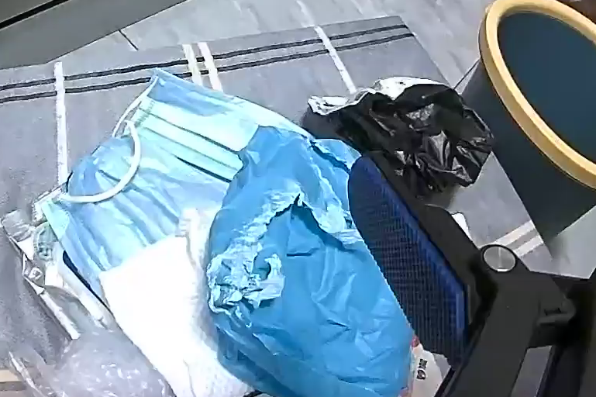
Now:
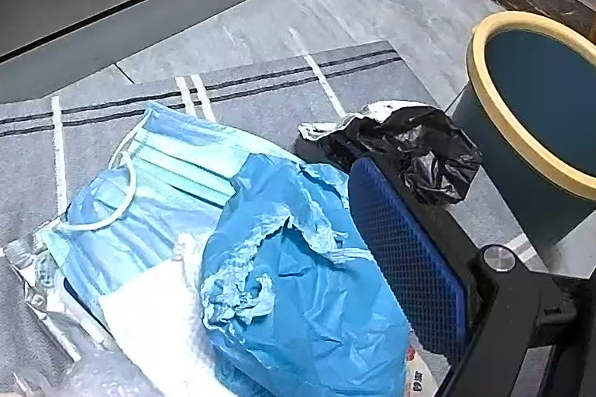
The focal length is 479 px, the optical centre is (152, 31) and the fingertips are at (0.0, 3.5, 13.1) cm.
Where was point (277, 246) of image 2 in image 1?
[286, 225]
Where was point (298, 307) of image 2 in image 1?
[305, 288]
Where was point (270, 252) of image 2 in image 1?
[279, 231]
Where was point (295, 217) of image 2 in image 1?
[305, 194]
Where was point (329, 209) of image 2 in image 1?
[340, 187]
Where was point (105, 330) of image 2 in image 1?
[105, 307]
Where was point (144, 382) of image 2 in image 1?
[144, 364]
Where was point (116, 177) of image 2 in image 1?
[120, 146]
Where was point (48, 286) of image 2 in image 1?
[46, 259]
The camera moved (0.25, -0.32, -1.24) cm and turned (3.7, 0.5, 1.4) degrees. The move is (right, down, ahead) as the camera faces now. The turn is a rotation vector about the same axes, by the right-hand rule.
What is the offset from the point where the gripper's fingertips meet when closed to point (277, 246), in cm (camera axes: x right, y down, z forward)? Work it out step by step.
Match in image 1: (286, 225)
Lens distortion: significant, but it mostly cancels in the depth
Corrected for the turn = (286, 225) rotated by (-3.7, -0.5, -1.4) degrees = (290, 258)
Disparity in x = 290 - 277 = 13 px
Pixels from centre = 290 - 152 = 138 px
Depth = (focal length · move right - pixels from centre · move ahead) / disparity = (479 · 0.25 - 138 · (-1.24)) / 13 = (119.75 - (-171.12)) / 13 = 290.87 / 13 = 22.4 cm
Right of the camera ≈ 6.5 cm
Down from the camera ≈ 11.2 cm
From the fingertips = (right, down, depth) - fingertips = (6.5, 11.2, 22.4) - (0.0, 3.5, 13.1) = (6.5, 7.7, 9.3) cm
Would closing now pinch that exact spot? no
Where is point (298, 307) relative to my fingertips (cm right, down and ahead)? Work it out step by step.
Match in image 1: (305, 288)
Lens distortion: too large to triangulate
Estimated depth ≈ 21.3 cm
Right of the camera ≈ 7.7 cm
Down from the camera ≈ 14.5 cm
From the fingertips = (right, down, depth) - fingertips = (7.7, 14.5, 21.3) - (0.0, 3.5, 13.1) = (7.7, 11.0, 8.2) cm
Would closing now pinch that exact spot? no
